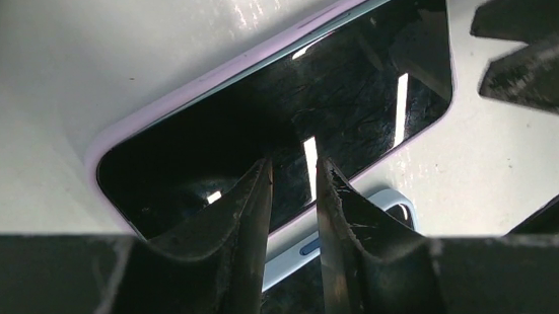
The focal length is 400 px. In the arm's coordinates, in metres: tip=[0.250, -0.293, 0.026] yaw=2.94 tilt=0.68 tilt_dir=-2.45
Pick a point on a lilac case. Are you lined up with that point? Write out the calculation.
Lilac case: at (141, 120)
Where the gripper would land if lowered vertically: (279, 151)
Error right in the picture ≈ -0.048 m
Error up in the picture ≈ 0.021 m
Picture right, in the arm's axes = (cos(yaw), sin(yaw)) = (cos(2.94), sin(2.94)) = (-0.980, 0.200)
Picture up, in the arm's axes = (-sin(yaw), cos(yaw)) = (-0.200, -0.980)
Move = error right × picture right + error up × picture up = -0.048 × (-0.980, 0.200) + 0.021 × (-0.200, -0.980) = (0.043, -0.030) m
Target = tip + move = (0.250, -0.293) + (0.043, -0.030) = (0.293, -0.323) m
Distance to move = √(0.043² + (-0.030)²) = 0.052 m
Lined up (within 0.02 m)? 0.052 ≥ 0.02, so no
